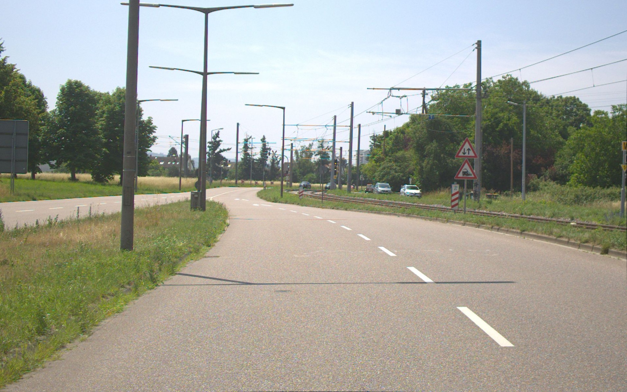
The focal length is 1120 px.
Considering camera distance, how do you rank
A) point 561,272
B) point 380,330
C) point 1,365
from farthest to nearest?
point 561,272, point 380,330, point 1,365

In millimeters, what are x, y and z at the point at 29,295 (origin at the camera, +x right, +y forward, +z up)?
(-2781, 11041, -1015)

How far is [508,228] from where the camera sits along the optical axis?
31639 mm

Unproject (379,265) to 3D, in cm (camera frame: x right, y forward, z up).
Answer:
(115, 1882, -123)

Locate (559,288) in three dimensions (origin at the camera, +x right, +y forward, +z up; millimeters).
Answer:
(3337, 15043, -1283)

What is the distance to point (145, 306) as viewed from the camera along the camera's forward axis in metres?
12.9

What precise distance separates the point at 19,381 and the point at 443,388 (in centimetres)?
311

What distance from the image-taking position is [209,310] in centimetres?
1258

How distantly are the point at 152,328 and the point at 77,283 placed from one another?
95.7 inches

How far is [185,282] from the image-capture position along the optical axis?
16.0m

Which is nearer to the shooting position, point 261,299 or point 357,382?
point 357,382

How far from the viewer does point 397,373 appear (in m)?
8.54

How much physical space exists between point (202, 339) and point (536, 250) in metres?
13.7

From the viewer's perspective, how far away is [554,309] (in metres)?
12.7

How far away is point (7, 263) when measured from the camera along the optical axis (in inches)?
612

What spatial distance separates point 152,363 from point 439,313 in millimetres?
4289

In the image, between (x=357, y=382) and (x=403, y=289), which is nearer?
(x=357, y=382)

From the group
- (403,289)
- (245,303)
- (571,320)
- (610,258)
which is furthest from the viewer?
(610,258)

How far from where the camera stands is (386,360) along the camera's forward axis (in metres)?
9.14

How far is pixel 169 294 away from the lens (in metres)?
14.3

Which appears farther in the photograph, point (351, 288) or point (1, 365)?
point (351, 288)

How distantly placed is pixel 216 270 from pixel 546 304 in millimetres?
6480

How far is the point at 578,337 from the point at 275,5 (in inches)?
1503
